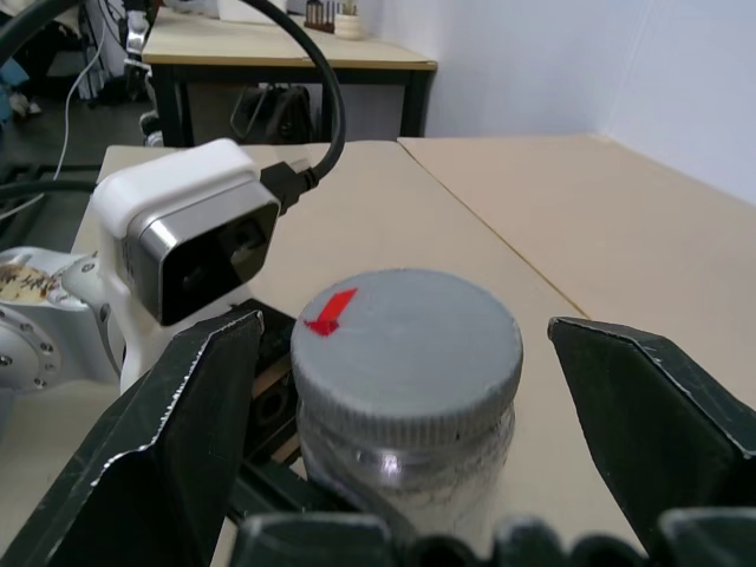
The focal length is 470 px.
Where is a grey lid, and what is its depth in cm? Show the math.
Position in the image: (418, 366)
Edges: (292, 358), (521, 358)
Size in pixels = 521 - 292 = 229 px
True size ≈ 4.3 cm
Distance from the camera = focal length × true size / size in pixels = 470 × 4.3 / 229 = 8.8 cm
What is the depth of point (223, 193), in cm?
13.0
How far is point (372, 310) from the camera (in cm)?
9.8
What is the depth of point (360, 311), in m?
0.097
